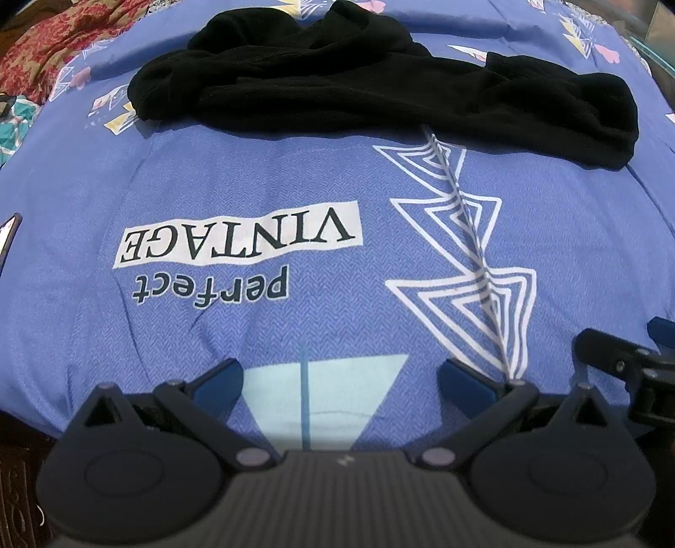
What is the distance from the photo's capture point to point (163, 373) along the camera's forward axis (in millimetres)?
136

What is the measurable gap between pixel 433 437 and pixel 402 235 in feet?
0.357

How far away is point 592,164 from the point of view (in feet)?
0.712

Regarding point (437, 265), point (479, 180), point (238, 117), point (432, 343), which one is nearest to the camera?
point (432, 343)

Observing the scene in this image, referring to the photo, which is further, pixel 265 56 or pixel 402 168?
pixel 265 56

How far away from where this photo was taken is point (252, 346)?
0.471 feet

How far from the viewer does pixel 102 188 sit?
204mm

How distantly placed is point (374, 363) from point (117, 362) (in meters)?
0.138

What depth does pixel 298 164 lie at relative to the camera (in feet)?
0.678

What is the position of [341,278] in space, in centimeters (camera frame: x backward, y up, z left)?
(-16.1, 0.5, 0.2)

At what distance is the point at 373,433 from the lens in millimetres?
124

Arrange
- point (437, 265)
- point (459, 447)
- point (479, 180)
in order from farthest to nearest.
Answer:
point (479, 180), point (437, 265), point (459, 447)

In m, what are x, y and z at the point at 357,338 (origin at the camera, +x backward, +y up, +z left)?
(-0.145, -0.023, -0.006)

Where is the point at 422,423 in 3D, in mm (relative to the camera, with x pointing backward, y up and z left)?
(-125, -58, -34)

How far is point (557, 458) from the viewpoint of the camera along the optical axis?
4.9 cm

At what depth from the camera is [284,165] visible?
8.11 inches

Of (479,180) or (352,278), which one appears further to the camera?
(479,180)

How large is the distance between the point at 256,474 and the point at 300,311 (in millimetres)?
103

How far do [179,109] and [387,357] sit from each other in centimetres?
29.5

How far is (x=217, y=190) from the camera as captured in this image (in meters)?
0.196

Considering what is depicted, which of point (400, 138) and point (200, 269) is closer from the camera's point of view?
point (200, 269)

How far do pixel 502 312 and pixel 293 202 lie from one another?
13.7 cm

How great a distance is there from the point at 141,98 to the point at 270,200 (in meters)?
0.232
